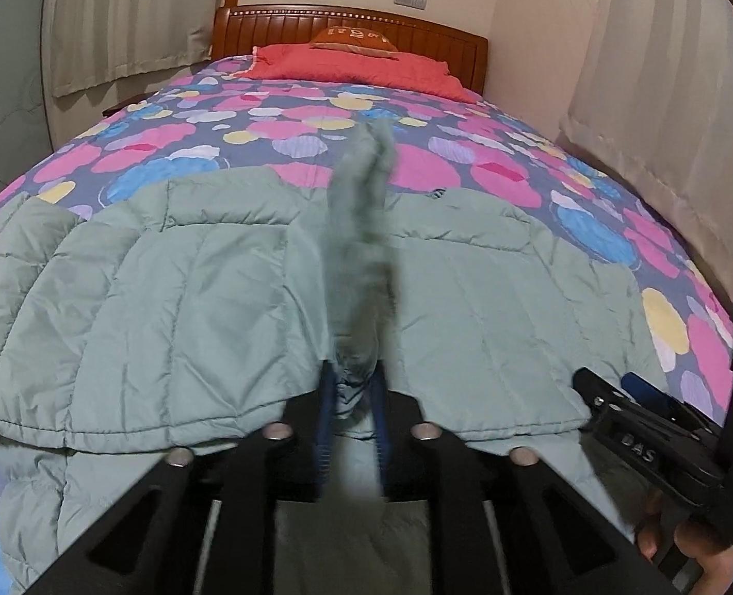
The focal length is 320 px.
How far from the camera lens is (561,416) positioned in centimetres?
15.1

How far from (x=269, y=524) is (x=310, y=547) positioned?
6.2 centimetres

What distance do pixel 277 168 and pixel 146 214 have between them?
17.4cm

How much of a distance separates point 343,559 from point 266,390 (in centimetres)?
8.0

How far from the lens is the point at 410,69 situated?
103.9 centimetres

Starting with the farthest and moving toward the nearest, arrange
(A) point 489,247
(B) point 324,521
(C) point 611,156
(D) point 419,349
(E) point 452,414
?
(C) point 611,156
(A) point 489,247
(D) point 419,349
(E) point 452,414
(B) point 324,521

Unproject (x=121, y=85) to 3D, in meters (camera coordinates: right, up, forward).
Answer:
(-1.409, 1.236, 1.117)

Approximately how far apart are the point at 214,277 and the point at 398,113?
2.109ft

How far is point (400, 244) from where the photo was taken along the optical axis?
0.238m

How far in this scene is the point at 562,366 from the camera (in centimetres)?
18.2

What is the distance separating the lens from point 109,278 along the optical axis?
158 mm

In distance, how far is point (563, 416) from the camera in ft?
0.495

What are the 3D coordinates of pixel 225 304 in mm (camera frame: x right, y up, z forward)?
(-78, -4, 164)

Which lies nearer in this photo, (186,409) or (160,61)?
(186,409)

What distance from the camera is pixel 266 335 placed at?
15.3 cm

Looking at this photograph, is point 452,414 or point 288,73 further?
point 288,73

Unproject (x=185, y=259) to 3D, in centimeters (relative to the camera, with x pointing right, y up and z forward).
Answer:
(-11.8, 2.5, 18.3)

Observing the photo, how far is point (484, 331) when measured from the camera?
0.192 meters

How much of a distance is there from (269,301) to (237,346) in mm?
33

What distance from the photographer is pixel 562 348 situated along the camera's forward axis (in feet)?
0.639

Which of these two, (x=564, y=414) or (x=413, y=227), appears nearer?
(x=564, y=414)

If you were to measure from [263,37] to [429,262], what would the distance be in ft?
5.423

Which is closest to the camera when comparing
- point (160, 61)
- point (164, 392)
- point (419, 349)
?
point (164, 392)
